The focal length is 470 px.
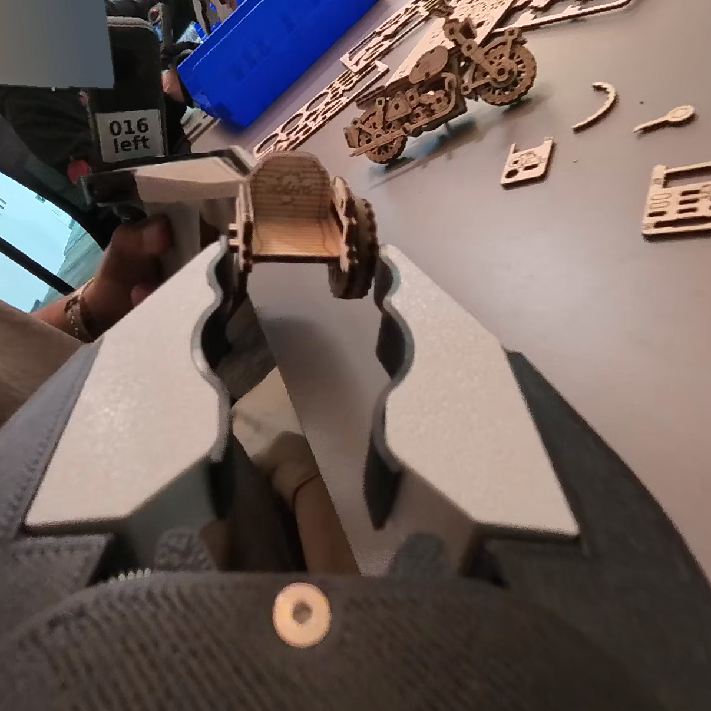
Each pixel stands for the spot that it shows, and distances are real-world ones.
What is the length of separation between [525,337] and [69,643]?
0.176 m

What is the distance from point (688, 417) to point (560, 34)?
0.272 m

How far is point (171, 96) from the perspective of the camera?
90.9 centimetres

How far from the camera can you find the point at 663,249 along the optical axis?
0.592ft

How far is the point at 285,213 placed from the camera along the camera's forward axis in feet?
0.469

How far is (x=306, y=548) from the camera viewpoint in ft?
0.840

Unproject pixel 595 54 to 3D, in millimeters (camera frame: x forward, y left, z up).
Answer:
(265, -135, 174)

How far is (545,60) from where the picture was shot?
29.1cm

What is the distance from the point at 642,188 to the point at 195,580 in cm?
21.9

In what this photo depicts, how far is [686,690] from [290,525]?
23.4cm

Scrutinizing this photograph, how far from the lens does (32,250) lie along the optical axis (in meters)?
3.680

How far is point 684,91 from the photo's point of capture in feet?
0.702

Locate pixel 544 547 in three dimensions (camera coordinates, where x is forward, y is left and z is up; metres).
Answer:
(0.068, -0.023, -0.023)

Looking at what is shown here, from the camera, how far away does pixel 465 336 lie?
0.323ft

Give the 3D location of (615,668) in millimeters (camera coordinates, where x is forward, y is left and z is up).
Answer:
(54, -25, -29)

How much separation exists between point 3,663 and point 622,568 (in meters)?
0.069

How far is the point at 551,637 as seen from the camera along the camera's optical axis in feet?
0.182
